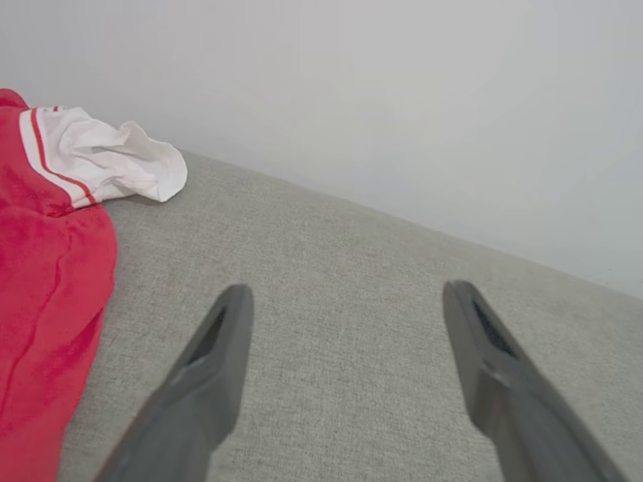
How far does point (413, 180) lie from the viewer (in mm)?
627

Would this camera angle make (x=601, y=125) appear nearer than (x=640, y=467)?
No

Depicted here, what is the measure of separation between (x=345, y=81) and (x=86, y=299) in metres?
0.41

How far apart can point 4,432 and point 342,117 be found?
0.48 meters

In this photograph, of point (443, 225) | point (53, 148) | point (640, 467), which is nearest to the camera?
point (640, 467)

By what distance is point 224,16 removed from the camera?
0.52 m

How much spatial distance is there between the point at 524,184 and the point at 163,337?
53.5cm

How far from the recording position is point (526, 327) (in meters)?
0.36

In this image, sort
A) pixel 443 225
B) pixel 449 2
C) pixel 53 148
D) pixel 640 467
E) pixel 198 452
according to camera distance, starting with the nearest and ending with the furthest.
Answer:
1. pixel 198 452
2. pixel 640 467
3. pixel 53 148
4. pixel 449 2
5. pixel 443 225

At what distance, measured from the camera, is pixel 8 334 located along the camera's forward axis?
227mm

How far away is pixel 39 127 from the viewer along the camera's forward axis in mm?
352

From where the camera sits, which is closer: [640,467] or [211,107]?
[640,467]

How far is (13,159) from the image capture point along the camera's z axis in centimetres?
32.0

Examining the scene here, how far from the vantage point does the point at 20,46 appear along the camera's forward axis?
54.6 cm

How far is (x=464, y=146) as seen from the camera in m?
0.60

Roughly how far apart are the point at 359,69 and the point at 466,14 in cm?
13.5

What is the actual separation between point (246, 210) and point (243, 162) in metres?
0.24

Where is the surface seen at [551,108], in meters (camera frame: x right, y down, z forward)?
(0.290, -0.167, 0.574)

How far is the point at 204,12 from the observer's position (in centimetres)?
52.2

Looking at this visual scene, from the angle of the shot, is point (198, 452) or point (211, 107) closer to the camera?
point (198, 452)

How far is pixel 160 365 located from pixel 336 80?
0.42 m

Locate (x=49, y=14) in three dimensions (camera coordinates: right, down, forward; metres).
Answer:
(-0.303, -0.254, 0.527)

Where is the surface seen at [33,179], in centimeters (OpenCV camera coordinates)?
(-18.7, -4.0, 31.3)
